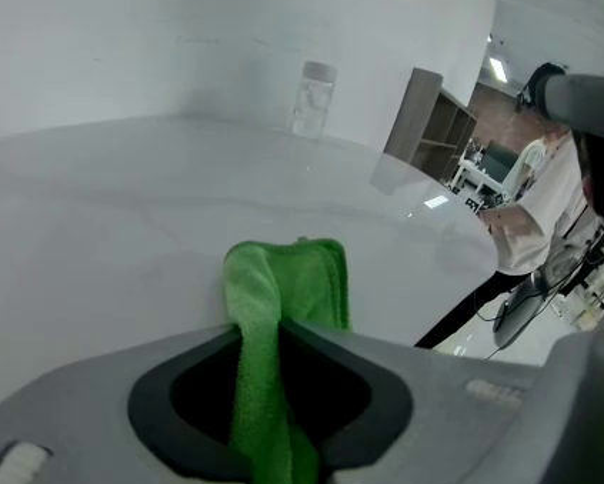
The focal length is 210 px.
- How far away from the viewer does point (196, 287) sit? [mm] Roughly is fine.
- 129 millimeters
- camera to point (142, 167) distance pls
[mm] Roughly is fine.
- 203 millimeters
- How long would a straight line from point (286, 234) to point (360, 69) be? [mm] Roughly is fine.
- 688 millimeters
